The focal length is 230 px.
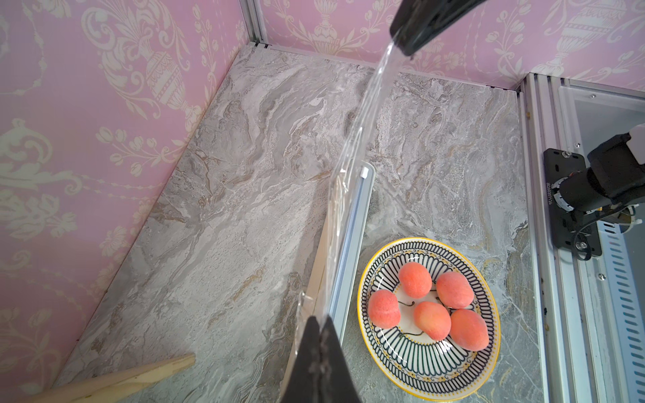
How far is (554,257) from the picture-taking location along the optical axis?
1.306ft

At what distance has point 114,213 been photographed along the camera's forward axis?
1.270ft

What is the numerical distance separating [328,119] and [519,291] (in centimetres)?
46.8

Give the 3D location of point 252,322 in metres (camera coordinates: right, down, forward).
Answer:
(-0.111, 0.190, 0.369)

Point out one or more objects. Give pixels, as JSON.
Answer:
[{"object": "long pale grey dispenser box", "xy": [352, 226]}]

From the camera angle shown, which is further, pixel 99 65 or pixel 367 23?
pixel 367 23

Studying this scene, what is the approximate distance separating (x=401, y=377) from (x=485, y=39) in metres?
0.68

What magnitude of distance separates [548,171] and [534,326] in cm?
28.2

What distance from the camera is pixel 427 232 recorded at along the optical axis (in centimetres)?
41.8

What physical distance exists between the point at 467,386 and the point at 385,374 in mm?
110

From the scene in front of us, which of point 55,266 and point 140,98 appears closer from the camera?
point 55,266

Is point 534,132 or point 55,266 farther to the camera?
point 534,132

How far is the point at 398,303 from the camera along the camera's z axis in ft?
1.19

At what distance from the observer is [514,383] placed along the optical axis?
33.2 cm

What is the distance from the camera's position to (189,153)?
49.1 centimetres

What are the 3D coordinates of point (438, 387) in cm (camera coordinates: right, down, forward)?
(16.4, 24.4, 31.1)

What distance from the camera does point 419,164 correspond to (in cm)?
46.9

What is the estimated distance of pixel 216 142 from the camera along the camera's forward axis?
1.644 feet
